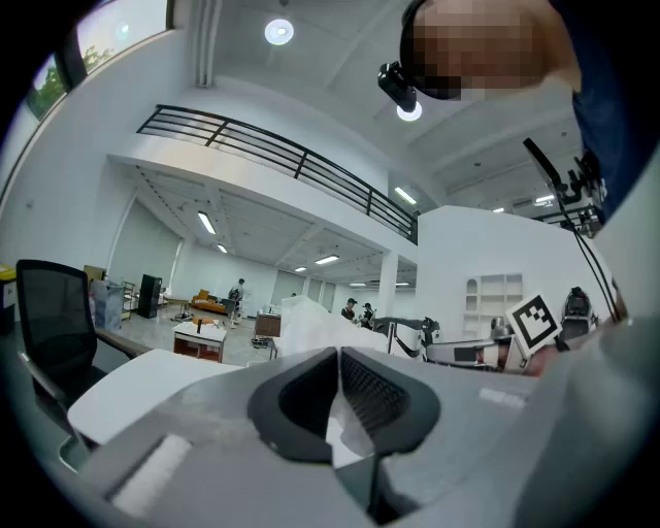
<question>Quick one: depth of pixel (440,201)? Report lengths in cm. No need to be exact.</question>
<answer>Somewhere near 435 cm.</answer>
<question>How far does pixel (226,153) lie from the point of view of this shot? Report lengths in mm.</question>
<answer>It's 1577 mm away.</answer>
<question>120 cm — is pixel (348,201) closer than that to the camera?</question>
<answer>No.</answer>
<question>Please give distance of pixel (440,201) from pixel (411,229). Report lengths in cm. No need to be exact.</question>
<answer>Roughly 213 cm.</answer>
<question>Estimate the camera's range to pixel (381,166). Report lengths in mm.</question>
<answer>It's 3421 mm away.</answer>
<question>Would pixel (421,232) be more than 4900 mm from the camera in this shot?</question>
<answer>No.</answer>
